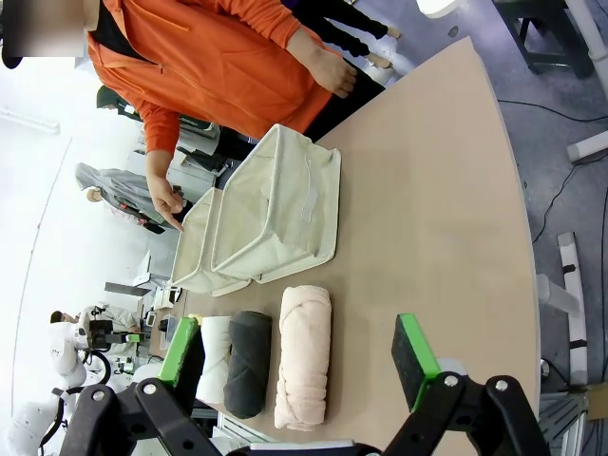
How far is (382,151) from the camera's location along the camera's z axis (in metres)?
0.527

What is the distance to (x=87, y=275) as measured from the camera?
4.642 metres

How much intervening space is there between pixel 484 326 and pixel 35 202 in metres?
6.098

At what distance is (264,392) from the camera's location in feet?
2.036

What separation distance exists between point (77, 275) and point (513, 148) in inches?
221.54

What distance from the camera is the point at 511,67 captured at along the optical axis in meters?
1.194

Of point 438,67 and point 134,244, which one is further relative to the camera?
point 134,244

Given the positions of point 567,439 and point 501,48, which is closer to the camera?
point 567,439

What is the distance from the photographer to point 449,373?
0.094 metres

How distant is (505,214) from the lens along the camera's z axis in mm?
325

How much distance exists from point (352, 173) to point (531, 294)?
0.366m

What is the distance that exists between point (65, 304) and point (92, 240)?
112.6 cm

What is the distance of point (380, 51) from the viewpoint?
6.784 feet

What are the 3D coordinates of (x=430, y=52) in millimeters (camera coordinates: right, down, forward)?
(702, -1022, 1653)

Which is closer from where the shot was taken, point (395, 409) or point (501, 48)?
point (395, 409)

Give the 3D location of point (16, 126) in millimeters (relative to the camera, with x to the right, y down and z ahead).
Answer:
(-4926, -1856, 4172)

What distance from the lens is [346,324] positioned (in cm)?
49.4
